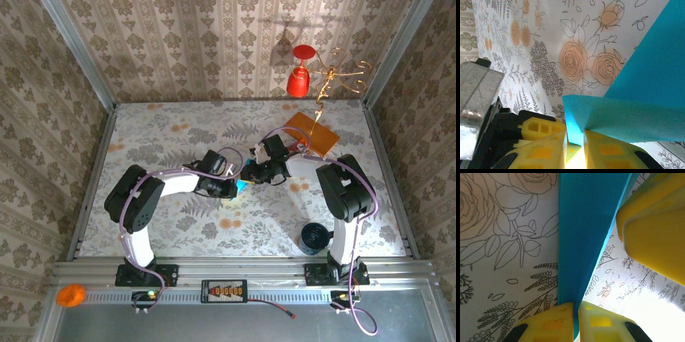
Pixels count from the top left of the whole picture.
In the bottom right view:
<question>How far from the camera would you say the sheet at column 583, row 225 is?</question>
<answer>8.0 cm</answer>
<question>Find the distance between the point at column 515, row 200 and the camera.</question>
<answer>6.8 cm</answer>
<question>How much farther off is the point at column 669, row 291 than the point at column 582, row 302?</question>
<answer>8.6 cm</answer>
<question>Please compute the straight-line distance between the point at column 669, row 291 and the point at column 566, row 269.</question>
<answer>15.9 cm</answer>
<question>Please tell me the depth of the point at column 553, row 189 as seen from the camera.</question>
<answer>7.8 cm</answer>
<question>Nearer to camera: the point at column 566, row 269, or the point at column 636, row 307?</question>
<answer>the point at column 566, row 269</answer>
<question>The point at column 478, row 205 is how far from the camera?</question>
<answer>6.1 cm</answer>
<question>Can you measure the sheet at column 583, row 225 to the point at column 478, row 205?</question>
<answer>5.2 cm</answer>
